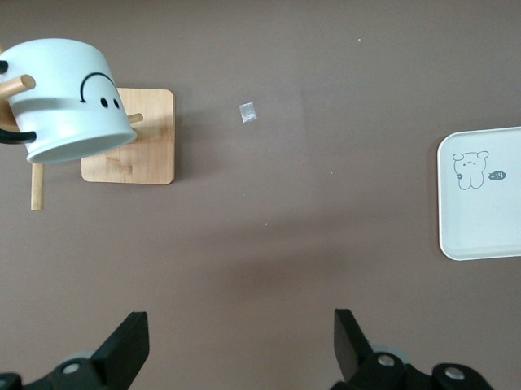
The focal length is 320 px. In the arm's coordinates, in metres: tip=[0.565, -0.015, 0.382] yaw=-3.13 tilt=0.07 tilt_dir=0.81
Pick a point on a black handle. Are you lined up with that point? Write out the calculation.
Black handle: at (8, 137)
Going straight down, the gripper lands at: (268, 203)
Offset right in the picture ≈ -0.178 m
Offset up in the picture ≈ 0.101 m
Picture right, in the arm's axes = (cos(yaw), sin(yaw)) = (cos(-3.13), sin(-3.13)) = (-1.000, -0.012)
Picture up, in the arm's axes = (-sin(yaw), cos(yaw)) = (0.012, -1.000)
Move = offset right × picture right + offset up × picture up = -0.178 × (-1.000, -0.012) + 0.101 × (0.012, -1.000) = (0.179, -0.099) m
Target = tip + move = (0.565, -0.015) + (0.179, -0.099) = (0.744, -0.114) m
Distance to move = √(0.179² + (-0.099)²) = 0.205 m
Lined up (within 0.02 m)? 0.205 ≥ 0.02, so no
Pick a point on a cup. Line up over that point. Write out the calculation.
Cup: at (71, 117)
Going straight down, the gripper lands at: (268, 203)
Offset right in the picture ≈ -0.142 m
Offset up in the picture ≈ 0.117 m
Picture right, in the arm's axes = (cos(yaw), sin(yaw)) = (cos(-3.13), sin(-3.13)) = (-1.000, -0.012)
Picture up, in the arm's axes = (-sin(yaw), cos(yaw)) = (0.012, -1.000)
Move = offset right × picture right + offset up × picture up = -0.142 × (-1.000, -0.012) + 0.117 × (0.012, -1.000) = (0.143, -0.115) m
Target = tip + move = (0.565, -0.015) + (0.143, -0.115) = (0.708, -0.130) m
Distance to move = √(0.143² + (-0.115)²) = 0.184 m
Lined up already (within 0.02 m)? 0.184 ≥ 0.02, so no
